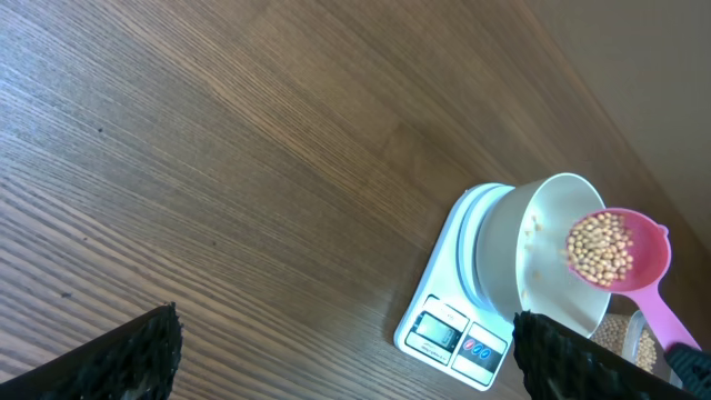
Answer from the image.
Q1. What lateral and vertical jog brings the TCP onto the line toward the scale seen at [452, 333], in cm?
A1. 10.1 to the right, then 21.7 down

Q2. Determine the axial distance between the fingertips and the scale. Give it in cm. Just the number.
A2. 20.5

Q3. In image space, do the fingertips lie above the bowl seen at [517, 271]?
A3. no

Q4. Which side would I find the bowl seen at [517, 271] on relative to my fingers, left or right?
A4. right

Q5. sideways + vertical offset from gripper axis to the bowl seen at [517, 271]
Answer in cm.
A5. 13.6 to the right, then 11.4 down

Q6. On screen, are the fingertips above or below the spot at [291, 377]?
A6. above

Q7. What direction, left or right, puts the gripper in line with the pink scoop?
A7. right

